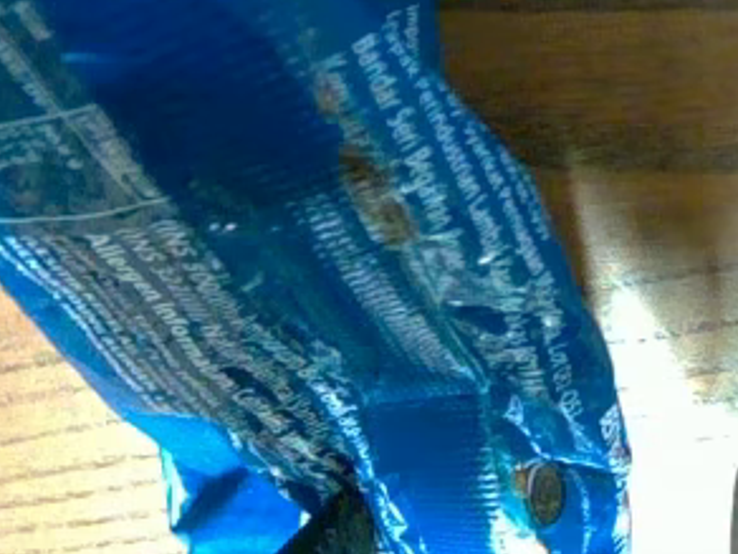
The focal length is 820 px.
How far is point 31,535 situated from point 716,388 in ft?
0.309

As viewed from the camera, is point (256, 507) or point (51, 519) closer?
point (256, 507)

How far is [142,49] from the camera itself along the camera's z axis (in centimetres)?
6.5

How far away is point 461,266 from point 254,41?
0.085 feet

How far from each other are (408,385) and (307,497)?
21 mm

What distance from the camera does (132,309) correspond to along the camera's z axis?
0.080m

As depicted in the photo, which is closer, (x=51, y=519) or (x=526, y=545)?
(x=526, y=545)

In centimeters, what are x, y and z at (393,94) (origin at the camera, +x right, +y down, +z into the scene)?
(0.2, -1.5, 6.7)

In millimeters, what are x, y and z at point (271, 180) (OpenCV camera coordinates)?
(-8, -8, 71)

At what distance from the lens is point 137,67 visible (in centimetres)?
6.6

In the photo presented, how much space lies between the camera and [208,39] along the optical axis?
65mm

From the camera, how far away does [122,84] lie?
67 mm

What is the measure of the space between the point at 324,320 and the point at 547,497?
0.100 ft

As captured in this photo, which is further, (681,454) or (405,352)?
(681,454)

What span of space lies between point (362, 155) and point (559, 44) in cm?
2.8

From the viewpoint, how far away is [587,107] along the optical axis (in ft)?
0.280

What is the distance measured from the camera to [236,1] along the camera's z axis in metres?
0.063

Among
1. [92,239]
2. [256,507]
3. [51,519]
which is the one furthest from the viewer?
[51,519]

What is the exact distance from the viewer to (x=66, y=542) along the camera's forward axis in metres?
0.123

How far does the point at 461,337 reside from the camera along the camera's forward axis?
7.8 centimetres

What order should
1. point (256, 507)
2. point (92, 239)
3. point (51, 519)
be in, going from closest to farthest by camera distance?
point (92, 239) < point (256, 507) < point (51, 519)

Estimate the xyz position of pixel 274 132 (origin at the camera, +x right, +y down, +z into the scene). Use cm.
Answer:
(-0.7, -1.2, 6.9)
